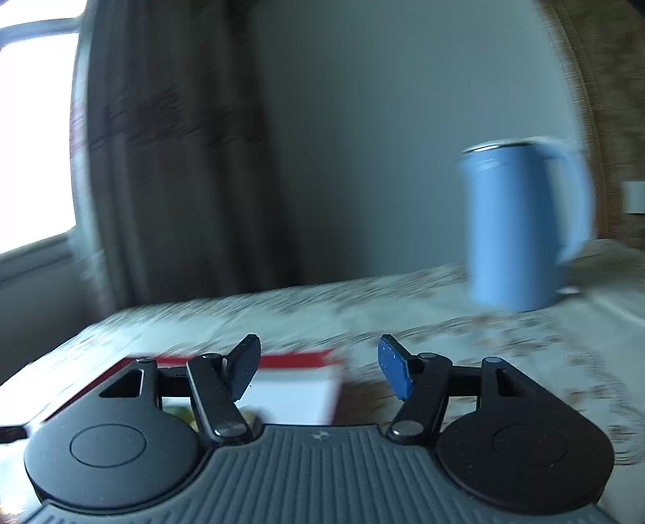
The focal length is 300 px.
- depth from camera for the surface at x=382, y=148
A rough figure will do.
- roughly 1.04 m
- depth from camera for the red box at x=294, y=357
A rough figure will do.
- roughly 0.31 m
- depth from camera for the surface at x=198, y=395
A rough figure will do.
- roughly 0.07 m
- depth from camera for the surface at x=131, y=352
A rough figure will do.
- roughly 0.46 m
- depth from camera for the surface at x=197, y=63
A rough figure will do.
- roughly 0.98 m
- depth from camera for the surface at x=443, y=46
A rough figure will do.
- roughly 0.76 m
